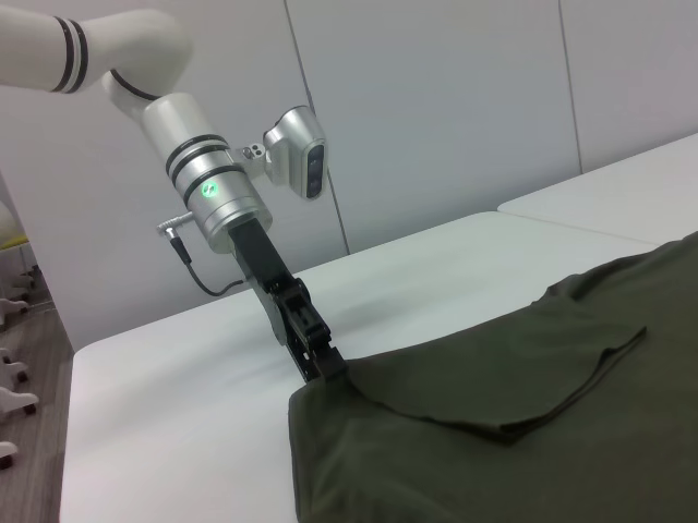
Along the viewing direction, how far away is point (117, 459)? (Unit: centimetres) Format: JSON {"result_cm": 52.8}
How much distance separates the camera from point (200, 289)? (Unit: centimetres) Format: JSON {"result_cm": 90.9}
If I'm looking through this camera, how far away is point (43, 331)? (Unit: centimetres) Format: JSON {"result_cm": 356.0}
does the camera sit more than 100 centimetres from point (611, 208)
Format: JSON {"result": false}
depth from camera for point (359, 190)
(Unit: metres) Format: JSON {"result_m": 0.967}
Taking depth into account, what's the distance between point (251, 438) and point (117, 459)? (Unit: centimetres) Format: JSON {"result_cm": 11.1}
